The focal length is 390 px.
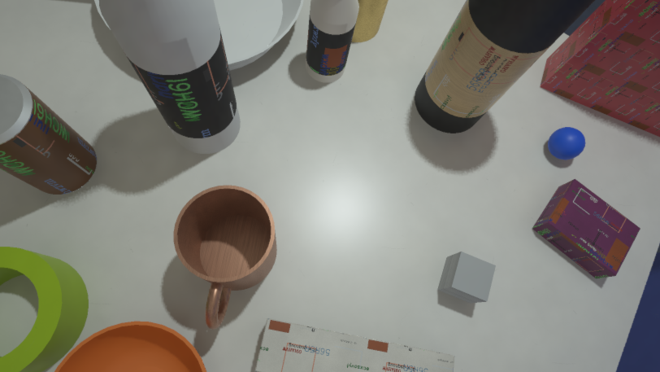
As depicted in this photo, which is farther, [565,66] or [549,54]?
[549,54]

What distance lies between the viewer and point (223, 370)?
372 millimetres

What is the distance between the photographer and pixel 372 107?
48.5cm

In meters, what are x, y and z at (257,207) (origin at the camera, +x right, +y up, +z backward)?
(-0.068, -0.021, -0.366)

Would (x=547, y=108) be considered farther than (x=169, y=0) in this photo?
Yes

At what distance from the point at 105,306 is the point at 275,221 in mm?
182

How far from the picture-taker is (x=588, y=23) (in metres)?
0.461

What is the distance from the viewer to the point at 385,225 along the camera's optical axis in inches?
17.22

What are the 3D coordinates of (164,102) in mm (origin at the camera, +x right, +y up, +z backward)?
(-144, 72, -343)

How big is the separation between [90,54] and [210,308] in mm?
349

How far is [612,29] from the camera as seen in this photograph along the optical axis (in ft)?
1.363

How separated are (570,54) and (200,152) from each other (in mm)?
454

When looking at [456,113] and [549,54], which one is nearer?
[456,113]

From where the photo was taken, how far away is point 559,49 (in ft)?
1.676

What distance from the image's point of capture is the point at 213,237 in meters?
0.408

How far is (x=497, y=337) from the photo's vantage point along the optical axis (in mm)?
411

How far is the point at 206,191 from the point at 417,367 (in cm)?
24.7
